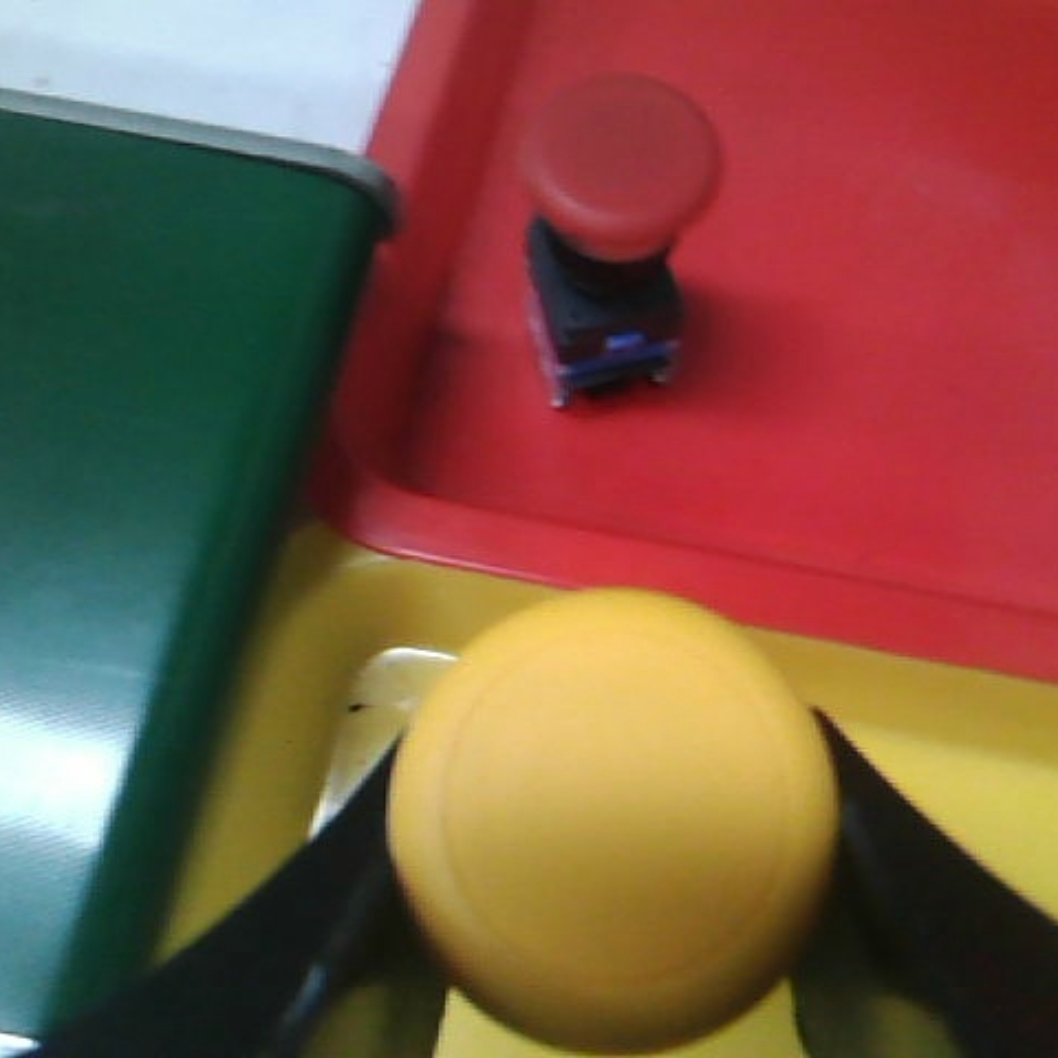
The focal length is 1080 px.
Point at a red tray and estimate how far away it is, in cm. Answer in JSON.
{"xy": [988, 419], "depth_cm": 27.2}
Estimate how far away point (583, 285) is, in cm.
22.2
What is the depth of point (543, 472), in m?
0.25
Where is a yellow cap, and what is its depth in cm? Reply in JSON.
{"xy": [616, 805], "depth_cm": 8.6}
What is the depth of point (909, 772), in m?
0.24
